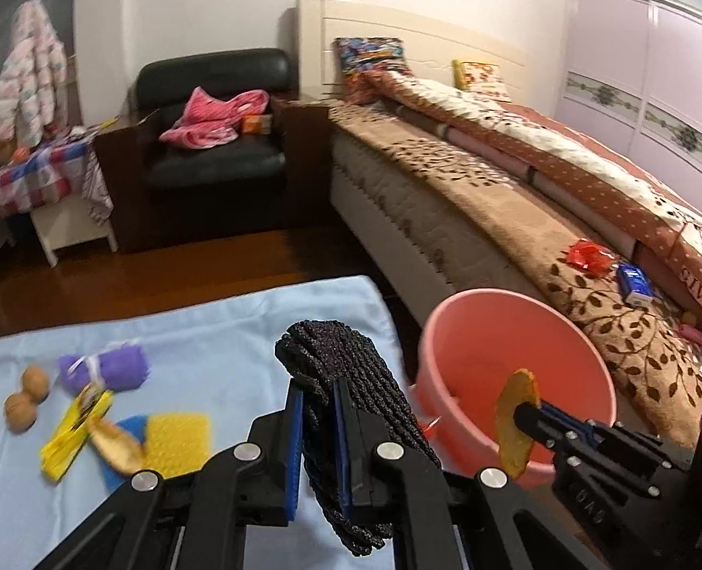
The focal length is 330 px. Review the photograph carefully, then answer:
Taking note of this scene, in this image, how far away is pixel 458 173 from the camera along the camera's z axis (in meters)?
0.765

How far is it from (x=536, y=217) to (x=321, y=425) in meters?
0.660

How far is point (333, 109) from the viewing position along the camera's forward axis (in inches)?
53.21

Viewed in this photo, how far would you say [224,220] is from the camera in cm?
127.3

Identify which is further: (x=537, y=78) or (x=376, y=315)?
(x=537, y=78)

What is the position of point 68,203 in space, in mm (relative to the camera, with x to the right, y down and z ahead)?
(-1159, -368, 990)

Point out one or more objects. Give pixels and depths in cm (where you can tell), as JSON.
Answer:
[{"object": "purple towel roll", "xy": [106, 369], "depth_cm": 23.3}, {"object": "black foam net sleeve", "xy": [339, 350]}, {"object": "yellow wrapper", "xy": [76, 433], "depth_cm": 17.8}, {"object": "bucket", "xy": [485, 316], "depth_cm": 37.7}, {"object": "peel", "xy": [512, 442], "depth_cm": 18.2}, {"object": "light blue cloth", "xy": [225, 316], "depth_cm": 32.2}]

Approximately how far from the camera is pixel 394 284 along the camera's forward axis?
39.89 inches

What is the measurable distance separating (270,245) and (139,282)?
54.9cm

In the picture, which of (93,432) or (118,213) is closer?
(93,432)

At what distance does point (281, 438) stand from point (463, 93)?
1973 millimetres

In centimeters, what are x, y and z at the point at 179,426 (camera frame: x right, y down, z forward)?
(-13.3, 11.1, 22.0)

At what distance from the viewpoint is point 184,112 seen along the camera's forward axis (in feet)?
4.051

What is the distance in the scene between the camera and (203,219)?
123.8 cm

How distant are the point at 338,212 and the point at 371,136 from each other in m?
0.477

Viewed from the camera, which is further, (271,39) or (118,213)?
(271,39)

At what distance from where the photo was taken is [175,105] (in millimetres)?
1288

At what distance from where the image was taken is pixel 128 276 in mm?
1108
